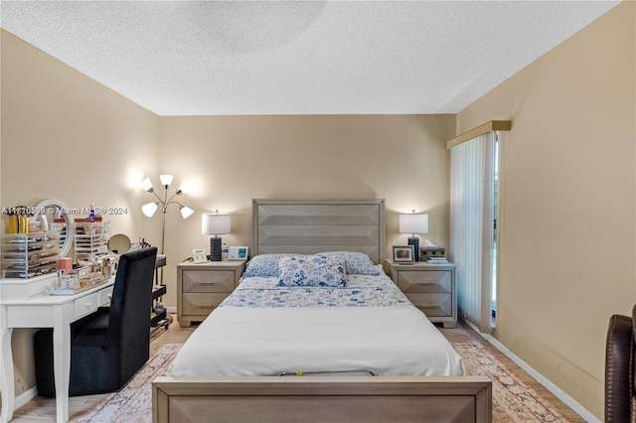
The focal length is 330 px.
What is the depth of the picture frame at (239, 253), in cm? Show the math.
Edges: (228, 253), (248, 253)
Actual span ≈ 24.8 cm
Apparent span = 248 - 228 = 20 px
Distance from the camera = focal length × actual span / apparent span = 330 × 24.8 / 20 = 409.2 cm
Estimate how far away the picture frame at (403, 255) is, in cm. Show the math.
Edges: (392, 253), (414, 253)
Actual span ≈ 26.0 cm
Apparent span = 414 - 392 = 22 px
Distance from the camera = focal length × actual span / apparent span = 330 × 26.0 / 22 = 390.0 cm
